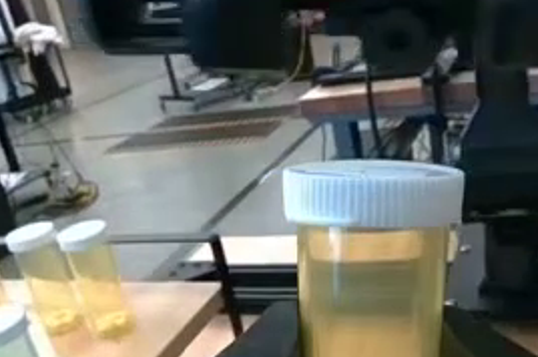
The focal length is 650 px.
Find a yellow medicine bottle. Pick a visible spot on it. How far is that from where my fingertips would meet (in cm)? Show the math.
Where the fingertips would meet: at (377, 337), depth ~ 11.0 cm
Yellow medicine bottle: at (83, 239), depth ~ 34.5 cm
Forward = object depth - fingertip depth = 34.5 - 11.0 = 23.5 cm
Right of the fingertips ~ -13.4 cm
Down from the fingertips ~ -1.1 cm
Total distance = sqrt(forward**2 + right**2 + down**2) = sqrt(23.5**2 + (-13.4)**2 + (-1.1)**2) = 27.1 cm
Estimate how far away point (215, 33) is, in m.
0.15
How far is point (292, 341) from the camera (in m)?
0.09
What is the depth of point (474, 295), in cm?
56.7
